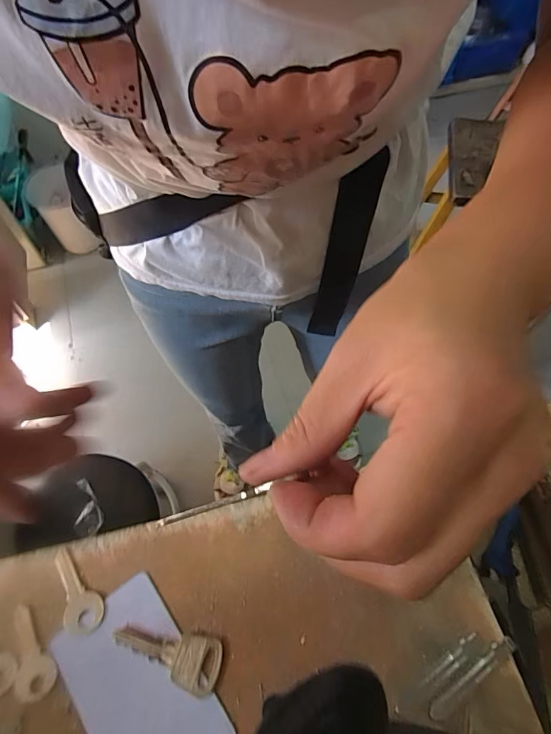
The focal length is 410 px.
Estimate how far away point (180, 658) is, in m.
0.20
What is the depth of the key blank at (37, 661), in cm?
20.0
